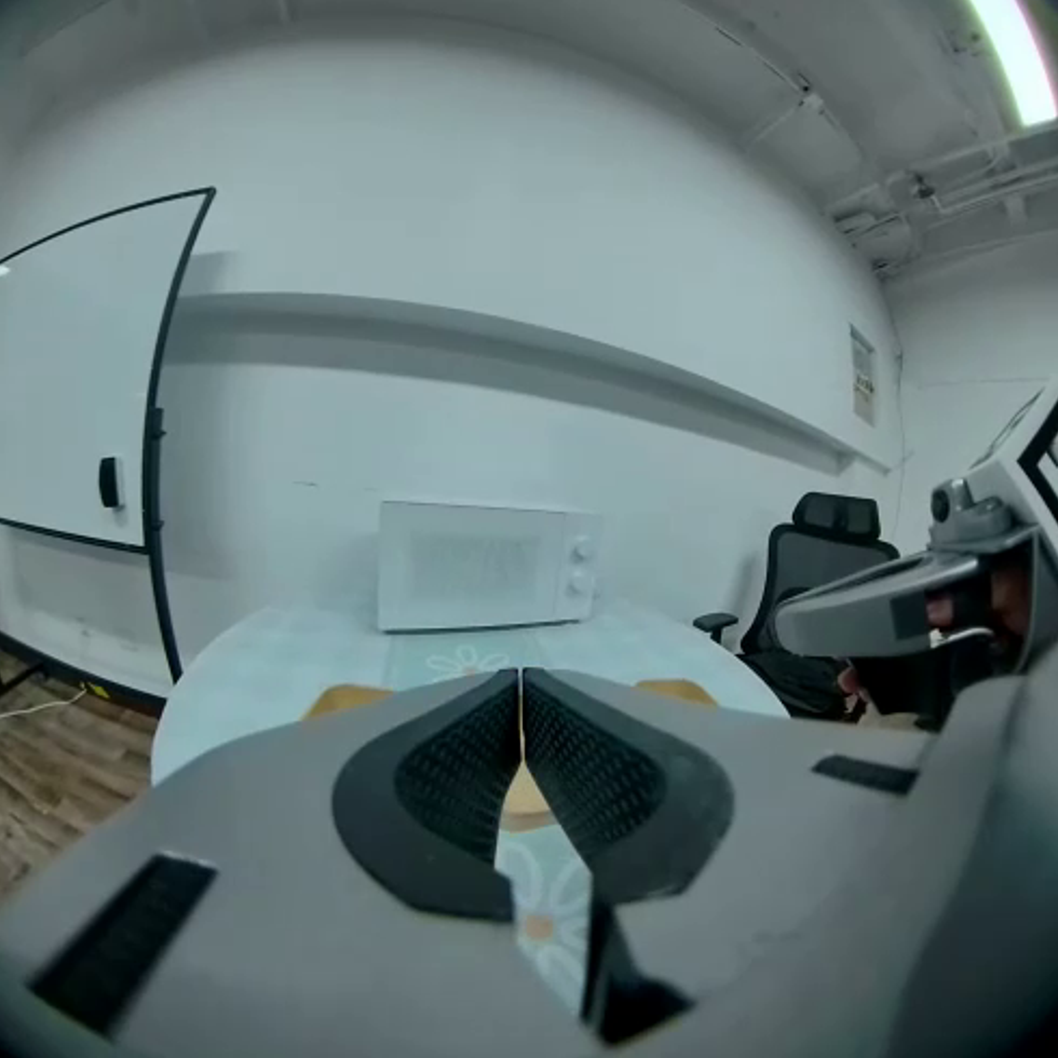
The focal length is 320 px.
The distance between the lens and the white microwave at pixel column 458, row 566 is 59 centimetres.
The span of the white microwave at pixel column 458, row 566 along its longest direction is 44 centimetres.
